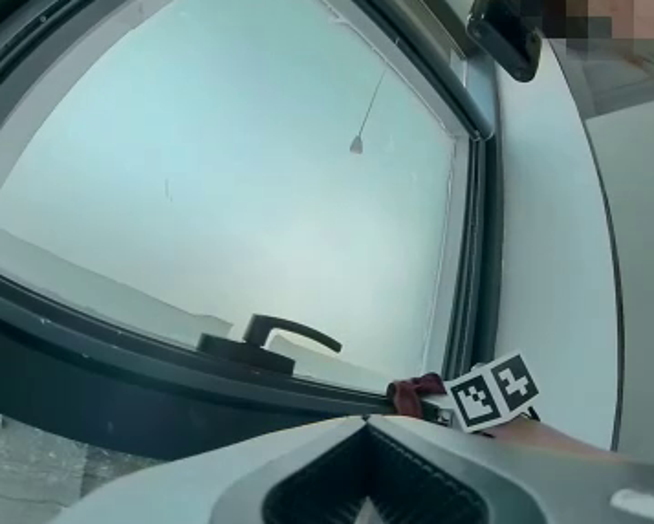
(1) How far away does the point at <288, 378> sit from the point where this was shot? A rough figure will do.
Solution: 31 centimetres
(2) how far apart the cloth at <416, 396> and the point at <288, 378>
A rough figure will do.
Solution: 19 centimetres
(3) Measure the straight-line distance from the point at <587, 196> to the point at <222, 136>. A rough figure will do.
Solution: 73 centimetres
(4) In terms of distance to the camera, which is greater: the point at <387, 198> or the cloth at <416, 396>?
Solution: The point at <387, 198>
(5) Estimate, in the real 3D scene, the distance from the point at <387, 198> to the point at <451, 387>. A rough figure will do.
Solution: 37 centimetres
